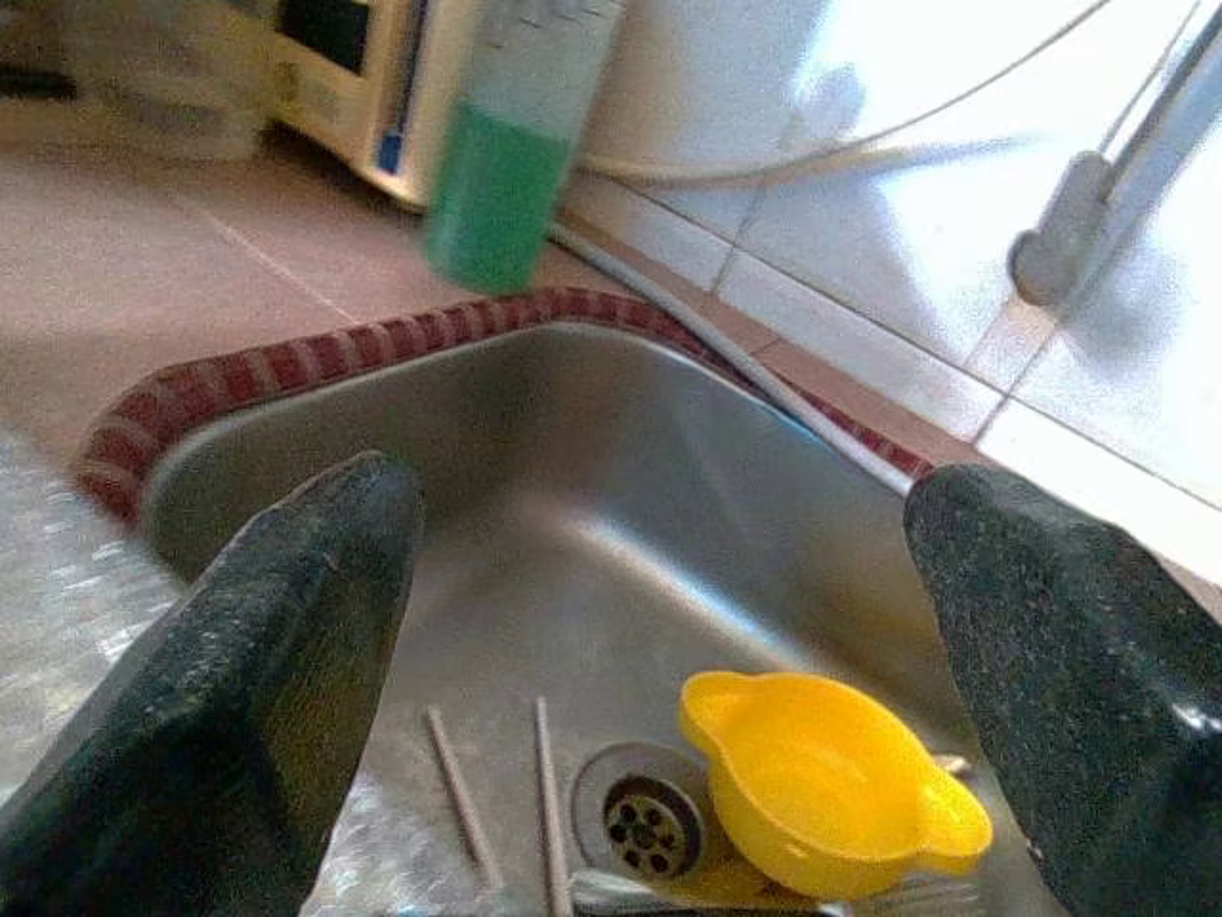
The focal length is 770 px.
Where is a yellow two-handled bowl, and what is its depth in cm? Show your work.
Position in the image: (829, 782)
Endpoints: (744, 859), (891, 711)
Size in pixels = √((891 - 744)² + (859 - 711)²) = 209 px
Actual size ≈ 9.7 cm
Depth = focal length × actual size / size in pixels = 770 × 9.7 / 209 = 35.7 cm
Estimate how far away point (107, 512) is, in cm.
19.9
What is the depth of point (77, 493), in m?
0.172
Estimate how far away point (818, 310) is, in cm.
48.4
